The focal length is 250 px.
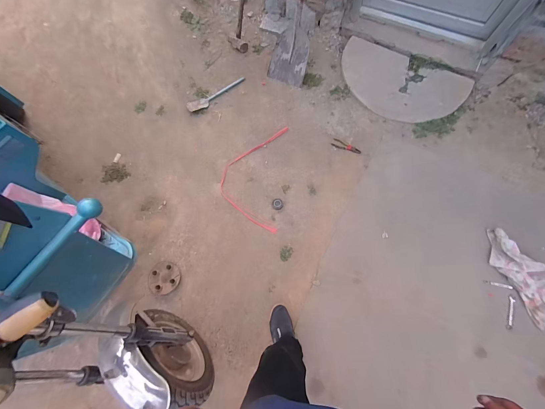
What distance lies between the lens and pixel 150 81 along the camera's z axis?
1.57 meters

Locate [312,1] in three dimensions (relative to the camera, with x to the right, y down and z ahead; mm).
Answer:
(240, -1217, 1509)

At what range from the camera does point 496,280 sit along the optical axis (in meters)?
1.15

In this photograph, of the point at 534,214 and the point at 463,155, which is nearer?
the point at 534,214

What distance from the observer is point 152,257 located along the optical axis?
125.0 cm

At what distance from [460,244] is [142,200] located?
163.6cm

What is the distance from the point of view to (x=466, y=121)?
1.50 metres

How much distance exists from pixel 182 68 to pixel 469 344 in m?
2.14

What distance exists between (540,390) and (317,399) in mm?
925

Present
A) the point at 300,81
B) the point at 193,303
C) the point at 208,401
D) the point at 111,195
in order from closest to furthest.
the point at 208,401 < the point at 193,303 < the point at 111,195 < the point at 300,81

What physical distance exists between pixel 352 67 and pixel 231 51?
79.4 cm

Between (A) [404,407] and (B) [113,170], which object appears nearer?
(A) [404,407]

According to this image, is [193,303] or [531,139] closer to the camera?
[193,303]

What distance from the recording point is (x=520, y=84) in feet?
4.72

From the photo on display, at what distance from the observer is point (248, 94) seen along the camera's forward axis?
154.1 cm

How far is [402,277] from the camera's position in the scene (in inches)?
51.34

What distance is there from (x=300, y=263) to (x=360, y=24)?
1572 mm

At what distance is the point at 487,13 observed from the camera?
55.71 inches

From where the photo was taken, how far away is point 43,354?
3.743 feet

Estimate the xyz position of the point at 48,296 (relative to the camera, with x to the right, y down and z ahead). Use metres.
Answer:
(-0.402, 0.165, 0.464)

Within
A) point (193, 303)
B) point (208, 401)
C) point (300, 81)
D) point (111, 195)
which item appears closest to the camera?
point (208, 401)

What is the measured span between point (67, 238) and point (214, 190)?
73.9 centimetres

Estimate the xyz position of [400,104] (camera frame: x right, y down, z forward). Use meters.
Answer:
(0.719, -0.562, 1.408)
